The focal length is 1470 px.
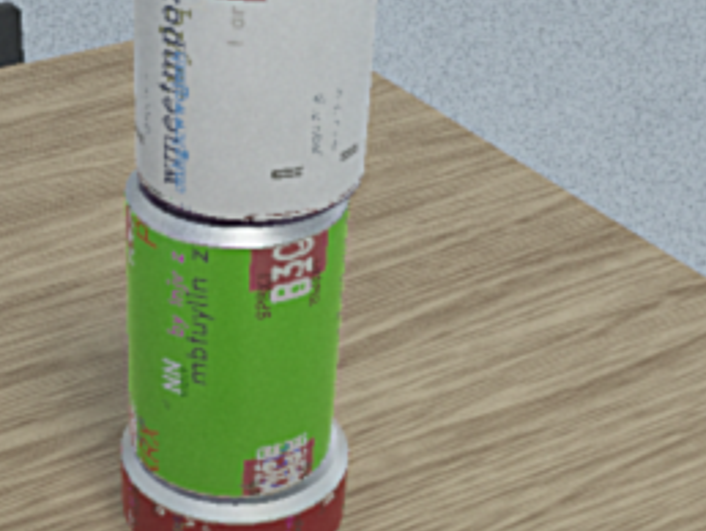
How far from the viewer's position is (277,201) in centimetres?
44.8

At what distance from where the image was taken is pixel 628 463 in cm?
60.2

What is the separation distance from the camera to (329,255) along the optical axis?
18.70 inches

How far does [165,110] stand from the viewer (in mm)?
440

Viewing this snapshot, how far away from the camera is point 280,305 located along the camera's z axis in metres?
0.47
